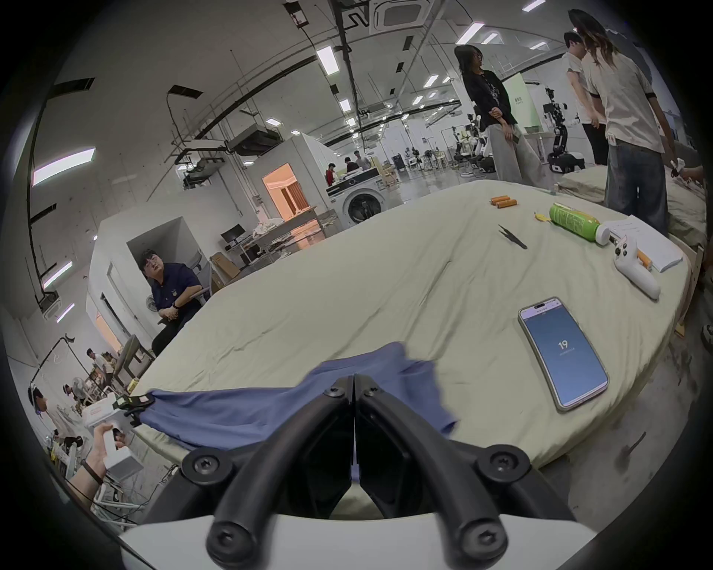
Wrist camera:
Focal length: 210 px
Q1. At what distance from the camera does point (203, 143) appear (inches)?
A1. roughly 129.0 inches

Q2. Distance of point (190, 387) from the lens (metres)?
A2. roughly 0.437 metres

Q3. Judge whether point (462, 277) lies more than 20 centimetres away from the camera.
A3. yes

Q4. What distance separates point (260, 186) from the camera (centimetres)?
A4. roughly 636.9 centimetres

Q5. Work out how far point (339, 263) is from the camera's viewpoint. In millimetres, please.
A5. roughly 721 millimetres

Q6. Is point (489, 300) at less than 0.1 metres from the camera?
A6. no

